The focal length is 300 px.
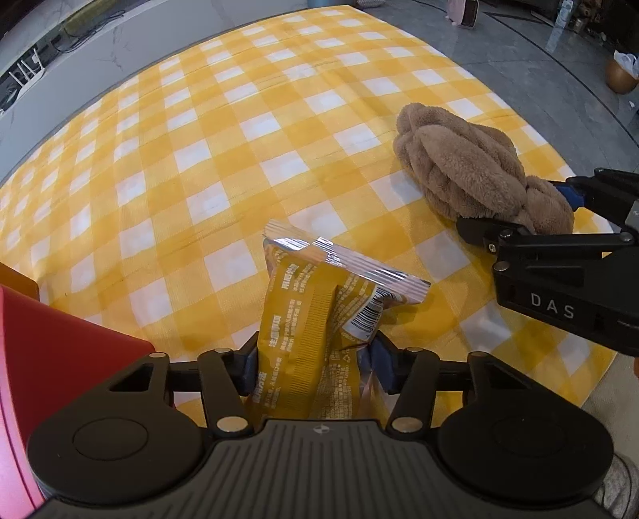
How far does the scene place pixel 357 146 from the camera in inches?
8.17

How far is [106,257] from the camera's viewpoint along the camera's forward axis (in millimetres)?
184

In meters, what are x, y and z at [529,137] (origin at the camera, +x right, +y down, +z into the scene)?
(0.197, -0.123, 0.216)

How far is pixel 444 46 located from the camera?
96.3 centimetres

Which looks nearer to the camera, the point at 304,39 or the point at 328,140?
the point at 328,140

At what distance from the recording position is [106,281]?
0.581 ft

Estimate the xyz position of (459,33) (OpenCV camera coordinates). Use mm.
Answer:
(678, -1169, 1036)

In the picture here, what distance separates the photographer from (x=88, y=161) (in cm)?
22.6

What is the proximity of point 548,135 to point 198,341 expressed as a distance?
117.5 cm

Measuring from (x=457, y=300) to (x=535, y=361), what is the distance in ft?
0.23

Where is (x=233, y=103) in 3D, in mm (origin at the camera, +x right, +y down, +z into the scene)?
(-82, -149, 235)

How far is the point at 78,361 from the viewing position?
0.293ft

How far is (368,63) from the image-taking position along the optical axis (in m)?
0.25

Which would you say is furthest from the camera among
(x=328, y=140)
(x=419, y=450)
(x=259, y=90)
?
(x=259, y=90)

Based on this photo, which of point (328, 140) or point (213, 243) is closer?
point (213, 243)

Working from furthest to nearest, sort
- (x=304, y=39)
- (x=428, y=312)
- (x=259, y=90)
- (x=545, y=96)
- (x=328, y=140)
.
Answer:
(x=545, y=96), (x=304, y=39), (x=259, y=90), (x=328, y=140), (x=428, y=312)

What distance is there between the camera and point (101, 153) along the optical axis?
0.747ft

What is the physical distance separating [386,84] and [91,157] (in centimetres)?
30.8

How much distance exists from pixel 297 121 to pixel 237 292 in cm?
14.3

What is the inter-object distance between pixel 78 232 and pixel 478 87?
41.2 centimetres

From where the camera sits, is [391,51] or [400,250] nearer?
[400,250]

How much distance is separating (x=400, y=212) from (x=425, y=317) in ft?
0.23

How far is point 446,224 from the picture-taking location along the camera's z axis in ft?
0.60
